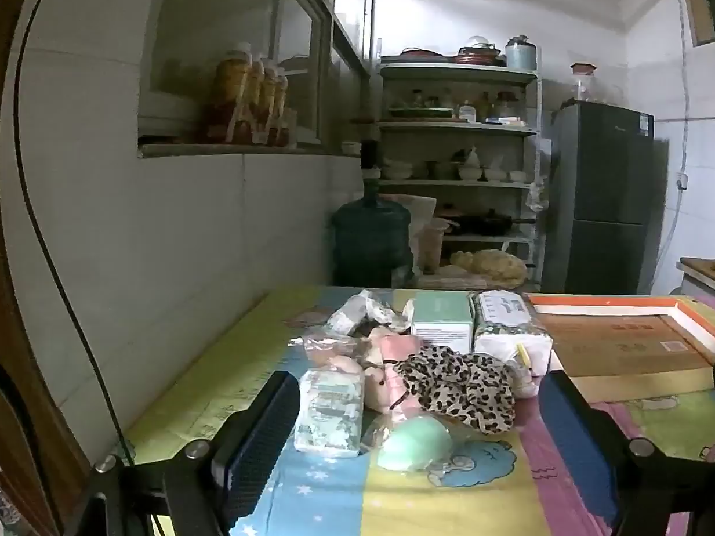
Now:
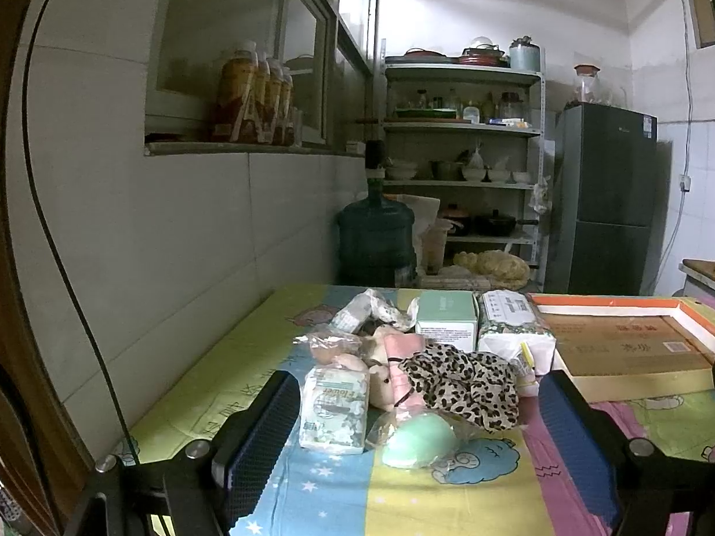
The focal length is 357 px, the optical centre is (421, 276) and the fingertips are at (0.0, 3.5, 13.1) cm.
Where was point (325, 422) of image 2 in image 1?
[320, 426]
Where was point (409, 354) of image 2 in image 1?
[404, 356]
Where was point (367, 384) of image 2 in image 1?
[362, 387]
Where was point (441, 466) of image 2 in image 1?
[436, 469]
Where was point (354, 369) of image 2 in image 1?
[349, 371]
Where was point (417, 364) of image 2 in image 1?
[412, 366]
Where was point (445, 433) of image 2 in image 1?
[441, 435]
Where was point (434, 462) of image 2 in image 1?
[429, 464]
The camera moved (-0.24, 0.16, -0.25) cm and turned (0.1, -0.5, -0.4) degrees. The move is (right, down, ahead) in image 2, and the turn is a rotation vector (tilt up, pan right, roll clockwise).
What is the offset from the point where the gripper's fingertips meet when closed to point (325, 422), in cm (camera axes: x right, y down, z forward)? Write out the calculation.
Same point in image 1: (320, 426)
Lens distortion: too large to triangulate
Estimated depth ≈ 26.4 cm
Right of the camera ≈ -7.8 cm
Down from the camera ≈ 11.8 cm
Offset = (right, down, depth) - fingertips = (-7.8, 11.8, 26.4) - (0.0, 3.5, 13.1) = (-7.8, 8.3, 13.3) cm
Between the fingers? no
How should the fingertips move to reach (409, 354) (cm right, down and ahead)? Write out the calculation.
Same point in image 1: (404, 356)
Lens distortion: small
Without the rotation = (404, 356) rotated by (-0.1, 0.5, 0.4) degrees = (407, 357)
Shift in y = 357 - 354 = 3 px, too small to triangulate
Estimated depth ≈ 33.0 cm
Right of the camera = (x - centre x) × depth / focal length = (409 - 421) × 33.0 / 357 = -1.1 cm
Down from the camera = (y - centre y) × depth / focal length = (354 - 276) × 33.0 / 357 = 7.2 cm
Offset = (right, down, depth) - fingertips = (-1.1, 7.2, 33.0) - (0.0, 3.5, 13.1) = (-1.1, 3.7, 19.9) cm
Between the fingers? no
